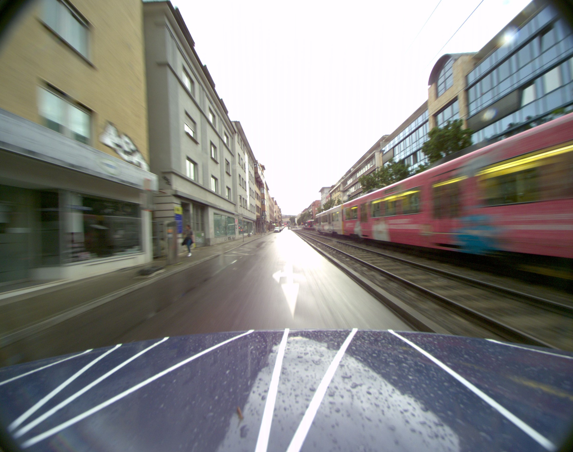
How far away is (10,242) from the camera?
5.27m

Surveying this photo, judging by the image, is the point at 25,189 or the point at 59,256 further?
the point at 59,256

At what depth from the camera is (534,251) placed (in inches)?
171

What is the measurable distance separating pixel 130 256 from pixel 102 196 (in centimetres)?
270

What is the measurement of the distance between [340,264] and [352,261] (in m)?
1.33

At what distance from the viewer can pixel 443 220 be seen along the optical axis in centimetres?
679

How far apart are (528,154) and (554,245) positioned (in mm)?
2006

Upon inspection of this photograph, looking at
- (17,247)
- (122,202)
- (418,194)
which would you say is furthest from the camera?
(418,194)

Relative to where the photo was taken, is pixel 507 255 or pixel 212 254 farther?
pixel 212 254

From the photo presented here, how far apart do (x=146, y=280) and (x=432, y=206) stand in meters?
11.0

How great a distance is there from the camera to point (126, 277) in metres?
6.64

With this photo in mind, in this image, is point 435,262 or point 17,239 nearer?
point 17,239

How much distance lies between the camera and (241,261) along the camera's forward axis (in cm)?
1019

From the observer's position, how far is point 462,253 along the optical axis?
249 inches

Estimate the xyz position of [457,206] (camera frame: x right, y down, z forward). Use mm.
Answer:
(5530, -723, 6548)

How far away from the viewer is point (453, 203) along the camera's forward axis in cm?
658

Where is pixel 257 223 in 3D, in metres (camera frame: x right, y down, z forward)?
(-7.24, -1.11, 47.85)

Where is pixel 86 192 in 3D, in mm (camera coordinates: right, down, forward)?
(-6257, -1107, 6249)

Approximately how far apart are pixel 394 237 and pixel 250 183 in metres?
27.9

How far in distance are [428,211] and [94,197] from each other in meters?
12.4

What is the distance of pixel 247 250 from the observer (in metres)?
14.3

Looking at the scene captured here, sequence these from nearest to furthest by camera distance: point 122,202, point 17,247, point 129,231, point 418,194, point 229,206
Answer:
1. point 17,247
2. point 122,202
3. point 129,231
4. point 418,194
5. point 229,206

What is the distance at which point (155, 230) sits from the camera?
428 inches
